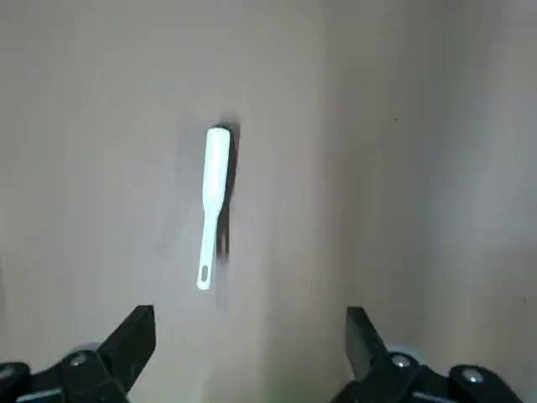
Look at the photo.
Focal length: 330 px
- Q: fingertip offset to the brush seen at (x=215, y=192) in gripper frame?
- 9.5 cm left, then 2.1 cm up, then 42.0 cm forward
